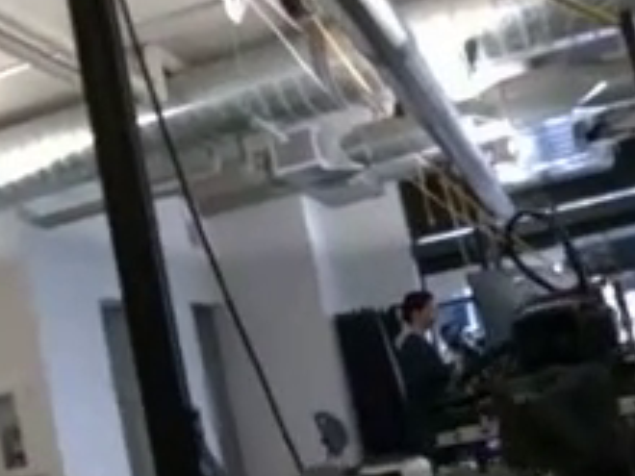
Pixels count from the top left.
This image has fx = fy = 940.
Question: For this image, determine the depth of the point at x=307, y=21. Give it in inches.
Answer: 162.0in

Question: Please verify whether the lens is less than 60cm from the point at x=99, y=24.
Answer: nope

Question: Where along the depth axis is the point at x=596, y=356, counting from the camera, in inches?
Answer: 24.7in

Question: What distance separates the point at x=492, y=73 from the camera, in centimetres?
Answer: 457.4cm

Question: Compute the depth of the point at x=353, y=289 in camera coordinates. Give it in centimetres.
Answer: 516.8cm

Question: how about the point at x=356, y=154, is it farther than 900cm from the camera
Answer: nope

